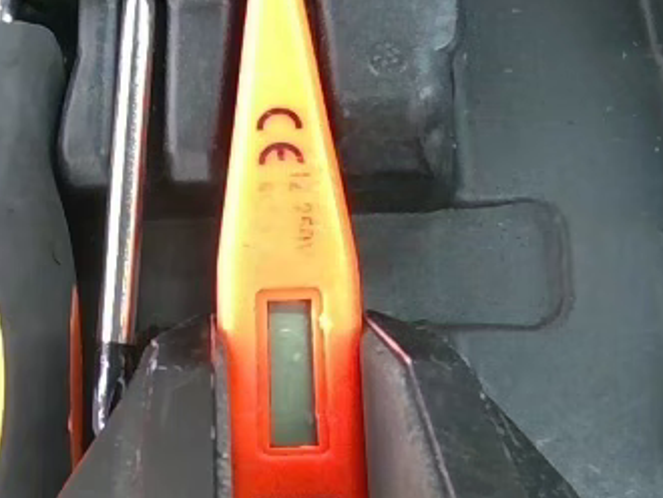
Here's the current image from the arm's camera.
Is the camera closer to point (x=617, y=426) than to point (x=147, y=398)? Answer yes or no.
No.
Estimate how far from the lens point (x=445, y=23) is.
10.5 cm.
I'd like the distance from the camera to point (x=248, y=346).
9.0 cm.
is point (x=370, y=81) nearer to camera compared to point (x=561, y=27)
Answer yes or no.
Yes.
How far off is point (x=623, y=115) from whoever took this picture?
12.3 cm.
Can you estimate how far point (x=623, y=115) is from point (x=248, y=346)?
6.8 cm.
